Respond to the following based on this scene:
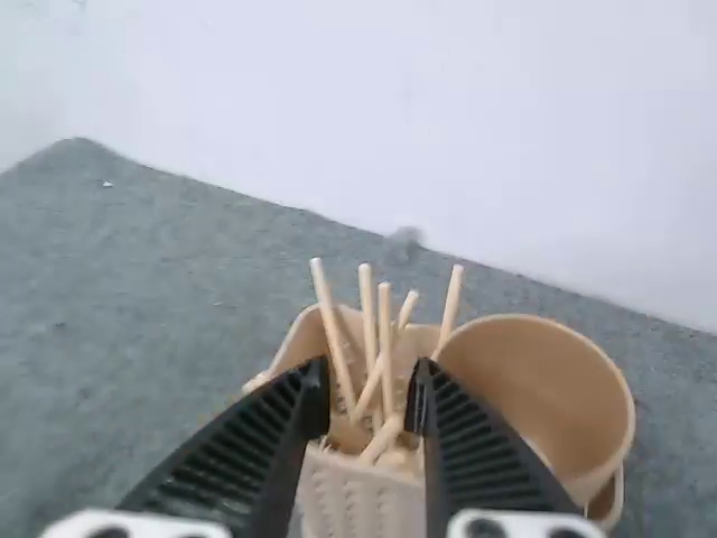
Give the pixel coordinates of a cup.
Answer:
(538,392)

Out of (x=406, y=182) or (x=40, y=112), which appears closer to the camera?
(x=406, y=182)

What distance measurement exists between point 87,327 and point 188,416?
0.14 m

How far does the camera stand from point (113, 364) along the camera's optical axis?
1.385 ft

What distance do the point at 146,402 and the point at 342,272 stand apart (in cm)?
19.6

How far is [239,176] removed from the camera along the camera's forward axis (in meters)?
0.59

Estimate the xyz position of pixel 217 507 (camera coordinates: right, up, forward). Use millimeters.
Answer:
(-21, -38, 79)

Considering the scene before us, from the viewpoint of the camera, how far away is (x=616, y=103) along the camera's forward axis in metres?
0.36

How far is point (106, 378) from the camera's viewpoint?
0.41 metres

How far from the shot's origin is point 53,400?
1.328 feet

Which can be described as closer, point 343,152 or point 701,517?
point 701,517

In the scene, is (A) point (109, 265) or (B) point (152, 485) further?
(A) point (109, 265)

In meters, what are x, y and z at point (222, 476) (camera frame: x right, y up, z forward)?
(-0.022, -0.036, 0.086)

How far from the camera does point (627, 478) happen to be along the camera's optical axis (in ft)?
1.11

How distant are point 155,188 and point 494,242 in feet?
1.23

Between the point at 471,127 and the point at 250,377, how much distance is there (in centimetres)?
27.1

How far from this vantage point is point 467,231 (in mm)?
491

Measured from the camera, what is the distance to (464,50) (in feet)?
1.27
